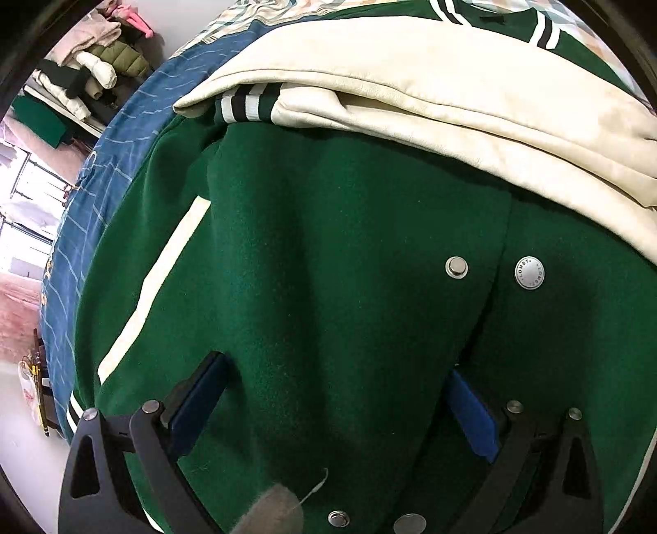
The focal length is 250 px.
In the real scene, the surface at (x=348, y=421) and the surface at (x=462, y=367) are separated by 0.051 metres, point to point.
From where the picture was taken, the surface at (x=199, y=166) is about 0.160 metres away.
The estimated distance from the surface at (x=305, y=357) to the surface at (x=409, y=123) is 0.118 metres.
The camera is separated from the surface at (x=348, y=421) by 0.088 metres.
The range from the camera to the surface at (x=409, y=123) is 0.102 metres.
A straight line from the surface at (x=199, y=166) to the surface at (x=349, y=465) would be 0.209 metres long.
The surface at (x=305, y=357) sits 0.098 metres from the camera.
